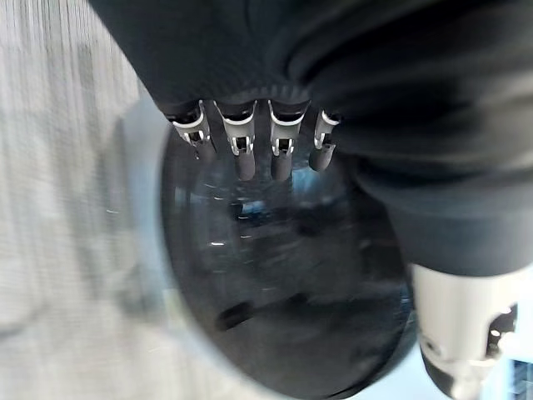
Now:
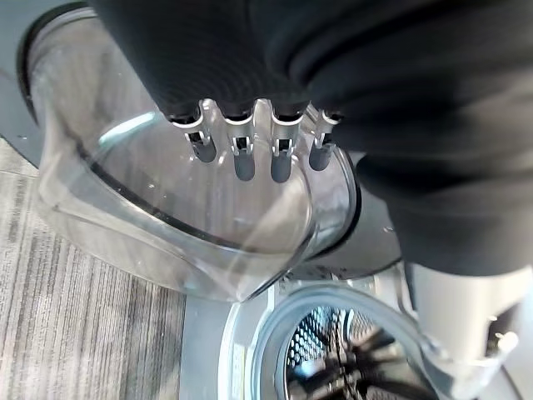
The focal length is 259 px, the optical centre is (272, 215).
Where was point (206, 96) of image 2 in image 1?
on the gripper
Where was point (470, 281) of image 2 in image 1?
on the gripper
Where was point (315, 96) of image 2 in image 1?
on the gripper
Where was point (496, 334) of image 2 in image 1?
on the gripper
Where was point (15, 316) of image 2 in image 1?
out of view
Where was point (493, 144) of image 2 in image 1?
on the gripper
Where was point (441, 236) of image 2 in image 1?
on the gripper
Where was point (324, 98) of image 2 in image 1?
on the gripper
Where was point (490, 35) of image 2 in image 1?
on the gripper
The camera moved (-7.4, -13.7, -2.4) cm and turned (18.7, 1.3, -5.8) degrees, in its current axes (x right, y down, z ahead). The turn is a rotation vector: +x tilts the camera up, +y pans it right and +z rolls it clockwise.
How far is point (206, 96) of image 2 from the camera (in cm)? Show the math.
In image 1: it moves with the camera, so can't triangulate
Estimated depth: about 8.0 cm
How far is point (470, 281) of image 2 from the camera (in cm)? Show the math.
In image 1: it moves with the camera, so can't triangulate
Estimated depth: about 7.0 cm
